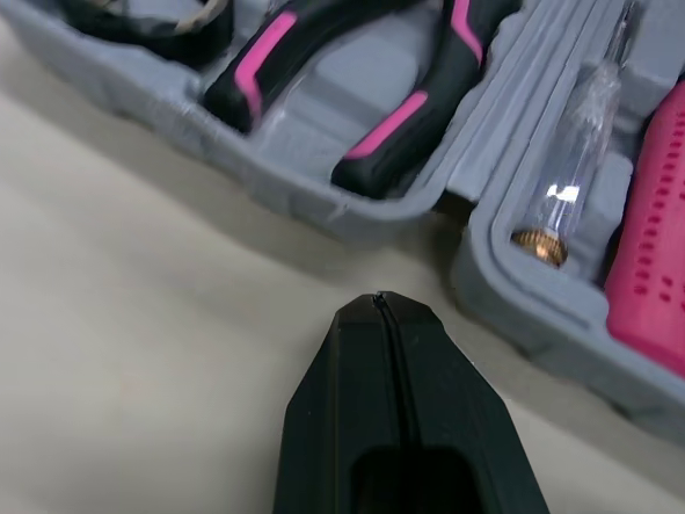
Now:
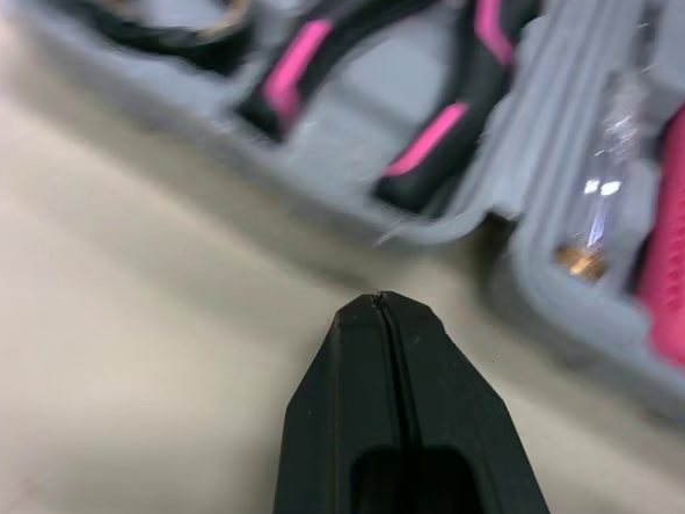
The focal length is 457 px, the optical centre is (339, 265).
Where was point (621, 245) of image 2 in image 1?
[588, 230]
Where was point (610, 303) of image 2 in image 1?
[573, 286]
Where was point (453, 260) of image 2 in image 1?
[419, 245]
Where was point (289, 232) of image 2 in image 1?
[255, 216]
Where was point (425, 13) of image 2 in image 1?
[402, 11]
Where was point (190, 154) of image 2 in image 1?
[165, 142]
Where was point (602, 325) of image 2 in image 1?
[563, 307]
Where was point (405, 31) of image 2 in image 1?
[379, 28]
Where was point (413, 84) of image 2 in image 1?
[383, 76]
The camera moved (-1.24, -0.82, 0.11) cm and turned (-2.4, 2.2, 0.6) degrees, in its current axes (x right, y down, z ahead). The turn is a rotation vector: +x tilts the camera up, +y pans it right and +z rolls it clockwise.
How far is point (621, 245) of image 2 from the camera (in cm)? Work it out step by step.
Same point in image 1: (588, 230)
Lens distortion: small
Corrected for the turn = (588, 230) rotated by (2.4, -2.2, -0.6) degrees = (566, 209)
Disparity in x = 566 - 621 = -55 px
Pixels from centre = 566 - 339 = 227 px
Depth = (focal length * move right - pixels from centre * move ahead) / disparity = (457 * (-1.24) - 227 * 0.11) / (-55) = (-566.68 - 24.97) / (-55) = -591.65 / (-55) = 10.8 cm
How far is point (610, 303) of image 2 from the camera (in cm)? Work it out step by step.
Same point in image 1: (573, 286)
Lens distortion: small
Corrected for the turn = (573, 286) rotated by (2.4, -2.2, -0.6) degrees = (551, 264)
Disparity in x = 551 - 610 = -59 px
Pixels from centre = 551 - 339 = 212 px
Depth = (focal length * move right - pixels from centre * move ahead) / disparity = (457 * (-1.24) - 212 * 0.11) / (-59) = (-566.68 - 23.32) / (-59) = -590 / (-59) = 10.0 cm
